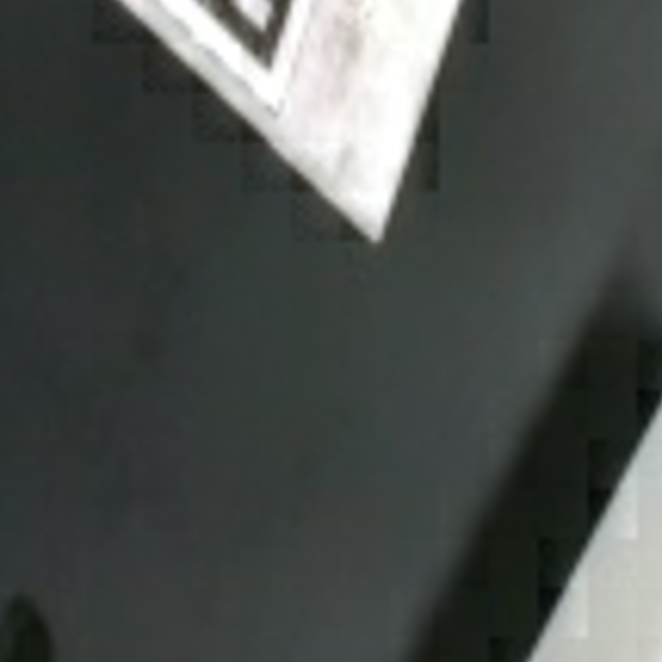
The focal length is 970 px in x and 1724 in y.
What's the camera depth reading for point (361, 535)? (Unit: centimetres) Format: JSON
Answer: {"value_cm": 18.3}
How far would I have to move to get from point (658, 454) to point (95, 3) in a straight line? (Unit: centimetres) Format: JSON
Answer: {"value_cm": 11.0}
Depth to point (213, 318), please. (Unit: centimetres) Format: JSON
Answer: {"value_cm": 17.3}
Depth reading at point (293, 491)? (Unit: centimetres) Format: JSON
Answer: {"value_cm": 18.0}
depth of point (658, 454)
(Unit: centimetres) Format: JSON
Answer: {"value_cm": 17.9}
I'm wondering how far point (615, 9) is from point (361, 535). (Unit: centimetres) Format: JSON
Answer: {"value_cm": 7.1}
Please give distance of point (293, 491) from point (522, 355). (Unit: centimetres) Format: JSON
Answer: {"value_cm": 4.5}
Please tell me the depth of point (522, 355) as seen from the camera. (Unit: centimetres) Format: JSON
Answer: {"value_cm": 18.1}
